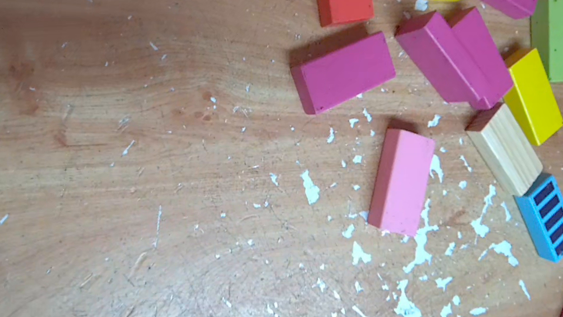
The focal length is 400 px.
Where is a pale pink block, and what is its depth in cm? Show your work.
Pixel: (409, 149)
Edge pixels: (376, 176), (426, 187)
Apparent size = sqrt((426 - 376)^2 + (187 - 176)^2) = 51 px
Real size ≈ 3.3 cm
Depth = focal length * real size / apparent size = 400 * 3.3 / 51 = 25.9 cm
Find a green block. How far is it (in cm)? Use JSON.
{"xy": [554, 22], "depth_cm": 28.5}
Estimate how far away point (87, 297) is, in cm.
20.5
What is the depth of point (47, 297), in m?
0.199
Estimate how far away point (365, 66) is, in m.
0.235
